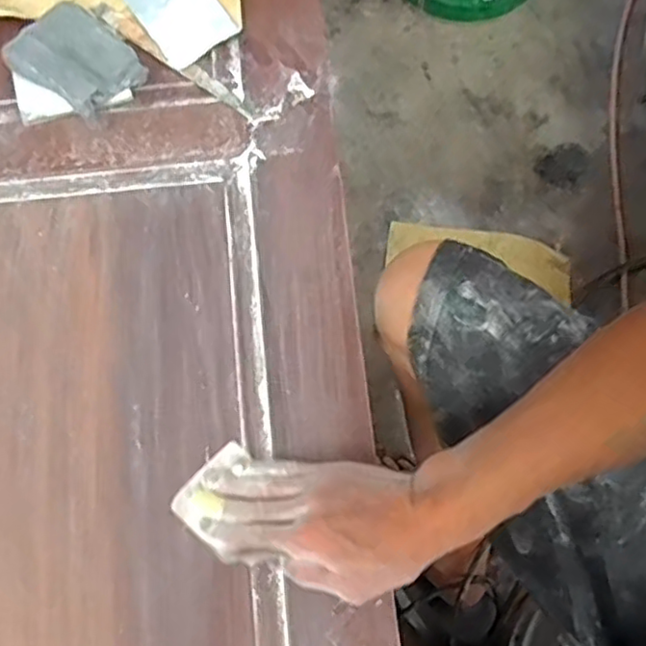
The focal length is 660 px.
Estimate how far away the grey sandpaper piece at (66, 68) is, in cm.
59.4
